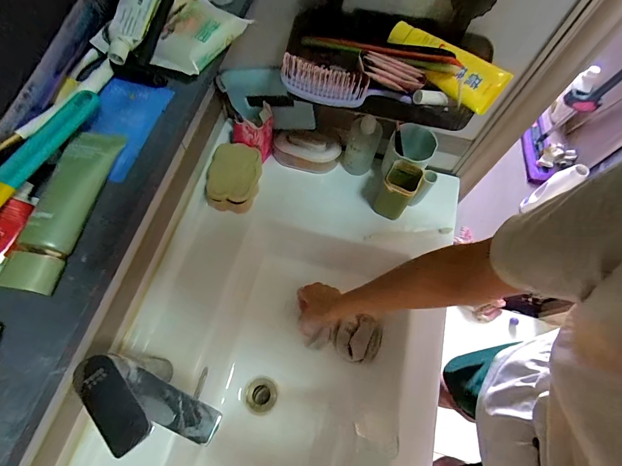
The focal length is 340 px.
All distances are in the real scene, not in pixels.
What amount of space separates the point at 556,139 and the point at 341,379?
142.3cm

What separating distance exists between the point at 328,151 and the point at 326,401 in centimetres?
50.0

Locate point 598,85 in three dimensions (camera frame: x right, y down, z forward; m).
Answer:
(1.012, -0.518, 1.179)

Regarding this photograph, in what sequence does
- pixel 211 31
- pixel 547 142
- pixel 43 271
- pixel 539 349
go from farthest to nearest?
pixel 547 142
pixel 539 349
pixel 211 31
pixel 43 271

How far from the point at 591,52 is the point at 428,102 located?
0.209m

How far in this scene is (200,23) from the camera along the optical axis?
0.317 m

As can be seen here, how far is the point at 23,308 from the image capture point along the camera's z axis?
0.226 meters

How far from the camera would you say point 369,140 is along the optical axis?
1.933ft

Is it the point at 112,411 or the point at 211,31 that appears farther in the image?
the point at 112,411

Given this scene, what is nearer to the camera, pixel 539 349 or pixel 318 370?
pixel 539 349

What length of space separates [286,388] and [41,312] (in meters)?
0.538

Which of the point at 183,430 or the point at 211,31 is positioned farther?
the point at 183,430

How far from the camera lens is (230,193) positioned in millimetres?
584

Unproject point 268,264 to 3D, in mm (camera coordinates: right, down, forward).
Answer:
(-89, 65, 700)

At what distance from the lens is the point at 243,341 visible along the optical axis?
0.692 meters

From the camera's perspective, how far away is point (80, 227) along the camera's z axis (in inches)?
9.67

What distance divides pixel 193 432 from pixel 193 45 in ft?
1.306

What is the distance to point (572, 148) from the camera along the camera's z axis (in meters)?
1.418

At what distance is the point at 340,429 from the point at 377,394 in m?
0.101

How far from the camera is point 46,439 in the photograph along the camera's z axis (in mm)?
486

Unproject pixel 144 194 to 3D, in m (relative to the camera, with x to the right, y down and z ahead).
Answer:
(-0.134, -0.031, 0.269)

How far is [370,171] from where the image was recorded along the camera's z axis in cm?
67.9

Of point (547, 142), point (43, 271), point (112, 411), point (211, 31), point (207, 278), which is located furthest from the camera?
point (547, 142)
